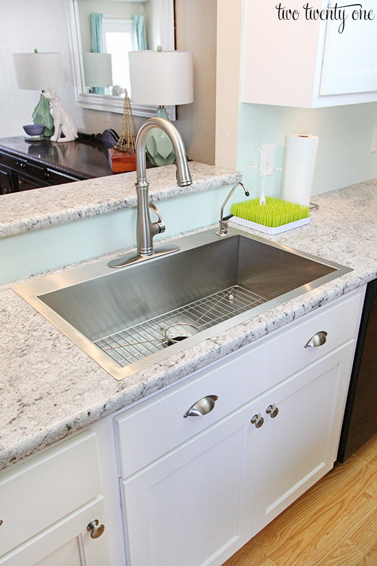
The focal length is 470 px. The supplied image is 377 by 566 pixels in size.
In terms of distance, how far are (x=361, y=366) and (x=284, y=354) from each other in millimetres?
459

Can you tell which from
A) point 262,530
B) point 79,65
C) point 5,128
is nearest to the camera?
point 262,530

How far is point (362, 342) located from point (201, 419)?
2.25 feet

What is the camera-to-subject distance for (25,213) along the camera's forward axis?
1.30 meters

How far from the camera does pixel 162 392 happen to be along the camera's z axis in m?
0.95

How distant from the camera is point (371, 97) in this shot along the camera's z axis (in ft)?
5.43

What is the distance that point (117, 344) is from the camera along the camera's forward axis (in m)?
1.30

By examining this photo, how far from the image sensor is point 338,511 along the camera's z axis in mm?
1608

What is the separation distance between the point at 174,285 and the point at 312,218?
2.11 feet

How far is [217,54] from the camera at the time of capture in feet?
5.44

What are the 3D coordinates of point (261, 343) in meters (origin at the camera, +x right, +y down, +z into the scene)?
(0.17, 0.14, 1.13)

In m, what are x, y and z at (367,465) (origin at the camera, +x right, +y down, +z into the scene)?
(0.68, 0.69, 1.79)

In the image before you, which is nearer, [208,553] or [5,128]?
[208,553]

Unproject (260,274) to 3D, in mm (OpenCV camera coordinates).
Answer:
(239, -30, 1576)

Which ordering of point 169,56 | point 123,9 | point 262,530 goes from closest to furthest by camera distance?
point 262,530 < point 169,56 < point 123,9

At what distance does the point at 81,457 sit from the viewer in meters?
0.86

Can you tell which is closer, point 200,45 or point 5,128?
point 200,45

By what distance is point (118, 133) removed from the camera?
308 cm

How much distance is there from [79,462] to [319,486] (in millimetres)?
1153

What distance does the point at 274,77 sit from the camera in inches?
59.2

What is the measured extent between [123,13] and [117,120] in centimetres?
62

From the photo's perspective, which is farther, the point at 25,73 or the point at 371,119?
the point at 25,73

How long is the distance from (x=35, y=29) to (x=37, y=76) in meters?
0.70
